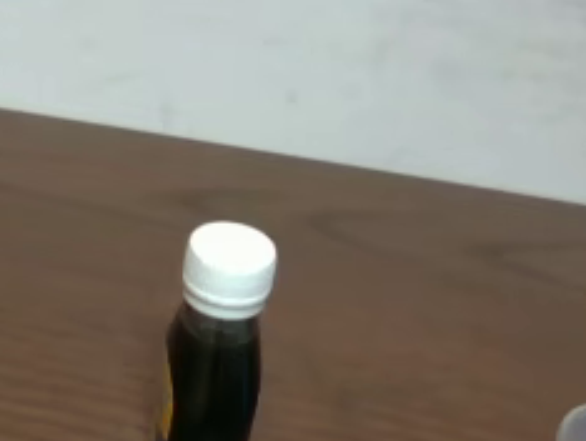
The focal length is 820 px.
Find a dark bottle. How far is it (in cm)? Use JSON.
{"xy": [209, 424], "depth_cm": 28.2}
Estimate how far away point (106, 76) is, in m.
0.603
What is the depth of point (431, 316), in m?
0.456
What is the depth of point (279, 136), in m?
0.613
